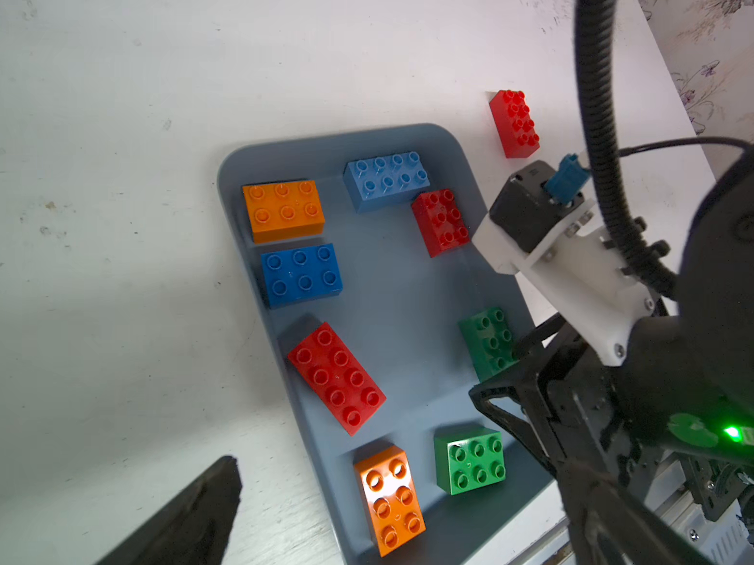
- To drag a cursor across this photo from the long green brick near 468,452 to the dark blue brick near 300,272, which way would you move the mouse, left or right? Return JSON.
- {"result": "left"}
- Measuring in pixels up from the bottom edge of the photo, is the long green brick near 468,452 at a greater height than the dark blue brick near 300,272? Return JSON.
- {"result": "no"}
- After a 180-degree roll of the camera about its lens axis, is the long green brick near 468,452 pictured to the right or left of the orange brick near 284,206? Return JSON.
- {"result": "left"}
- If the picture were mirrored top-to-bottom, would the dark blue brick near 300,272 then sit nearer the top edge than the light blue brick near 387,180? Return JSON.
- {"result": "yes"}
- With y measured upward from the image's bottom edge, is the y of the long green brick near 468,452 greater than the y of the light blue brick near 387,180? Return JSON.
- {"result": "no"}
